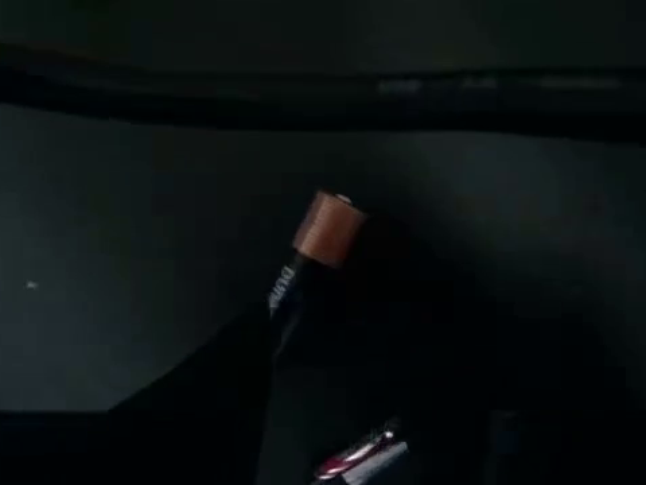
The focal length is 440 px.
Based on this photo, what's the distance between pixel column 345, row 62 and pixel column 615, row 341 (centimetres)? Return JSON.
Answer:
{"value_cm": 10.1}
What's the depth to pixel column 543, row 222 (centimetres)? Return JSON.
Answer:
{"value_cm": 11.7}
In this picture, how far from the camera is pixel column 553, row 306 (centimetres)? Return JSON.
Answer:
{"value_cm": 11.8}
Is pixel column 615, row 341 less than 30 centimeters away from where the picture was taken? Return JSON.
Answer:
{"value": true}
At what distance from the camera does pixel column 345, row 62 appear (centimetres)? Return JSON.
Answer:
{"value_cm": 12.1}
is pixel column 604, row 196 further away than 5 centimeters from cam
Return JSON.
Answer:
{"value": true}
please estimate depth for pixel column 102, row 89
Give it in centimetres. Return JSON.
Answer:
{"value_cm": 13.1}
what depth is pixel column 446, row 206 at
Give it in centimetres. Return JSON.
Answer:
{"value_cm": 12.0}
